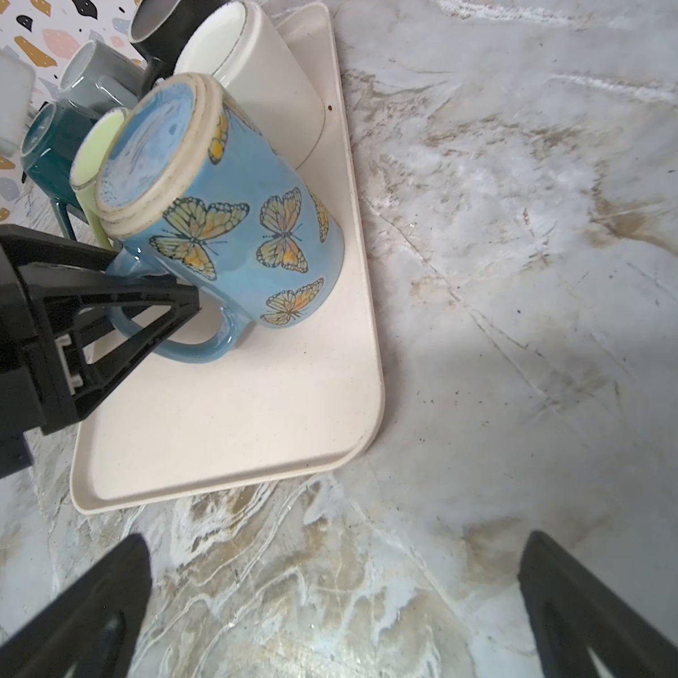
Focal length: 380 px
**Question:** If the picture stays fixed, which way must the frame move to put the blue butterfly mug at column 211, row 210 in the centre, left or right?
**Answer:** left

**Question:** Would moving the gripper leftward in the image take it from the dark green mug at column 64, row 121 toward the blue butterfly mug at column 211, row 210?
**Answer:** no

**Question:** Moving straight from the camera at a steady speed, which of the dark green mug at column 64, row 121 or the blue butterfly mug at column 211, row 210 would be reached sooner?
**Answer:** the blue butterfly mug

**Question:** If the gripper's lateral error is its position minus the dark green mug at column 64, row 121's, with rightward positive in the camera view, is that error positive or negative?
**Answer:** positive

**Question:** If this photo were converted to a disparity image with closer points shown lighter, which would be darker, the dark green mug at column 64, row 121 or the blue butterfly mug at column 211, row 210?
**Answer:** the dark green mug

